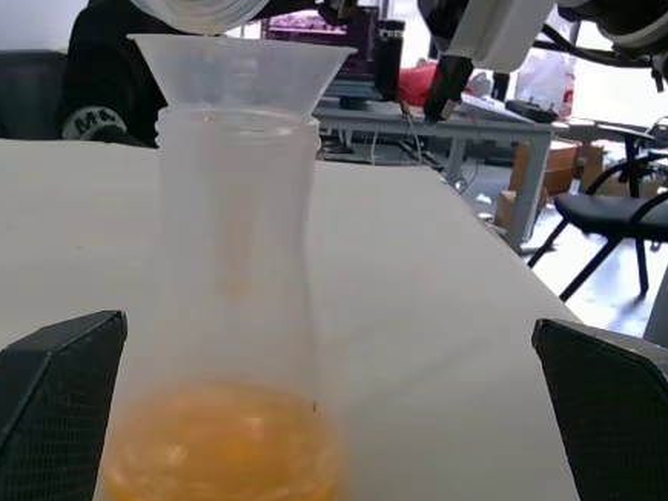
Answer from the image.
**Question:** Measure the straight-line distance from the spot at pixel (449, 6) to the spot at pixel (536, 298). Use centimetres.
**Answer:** 27.4 centimetres

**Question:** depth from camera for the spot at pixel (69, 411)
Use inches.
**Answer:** 2.8 inches

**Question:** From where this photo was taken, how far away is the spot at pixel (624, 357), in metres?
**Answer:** 0.078 metres

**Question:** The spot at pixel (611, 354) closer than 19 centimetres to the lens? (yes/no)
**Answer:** yes

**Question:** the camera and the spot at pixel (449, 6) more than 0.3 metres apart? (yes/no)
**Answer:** no

